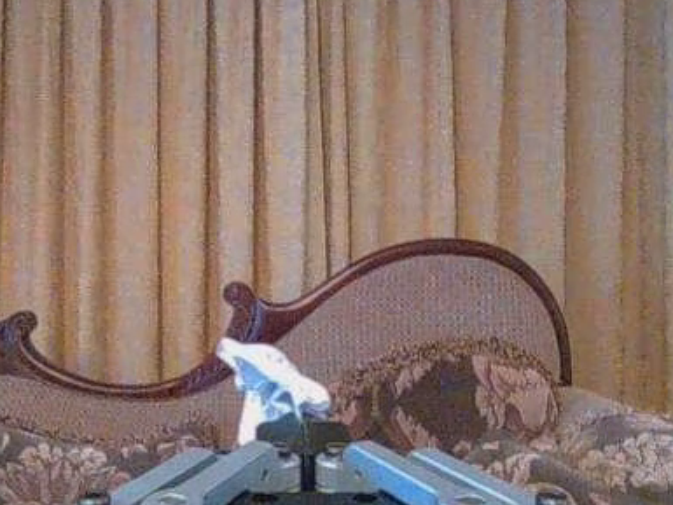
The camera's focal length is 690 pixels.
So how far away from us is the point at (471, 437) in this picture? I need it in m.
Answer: about 1.38m
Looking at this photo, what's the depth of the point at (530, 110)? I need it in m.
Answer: about 2.29m
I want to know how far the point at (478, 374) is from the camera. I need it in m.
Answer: about 1.42m
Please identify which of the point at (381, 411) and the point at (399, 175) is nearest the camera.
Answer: the point at (381, 411)
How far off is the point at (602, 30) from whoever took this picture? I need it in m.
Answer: about 2.30m
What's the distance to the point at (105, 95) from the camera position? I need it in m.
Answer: about 2.21m
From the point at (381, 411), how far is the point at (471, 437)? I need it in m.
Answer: about 0.18m
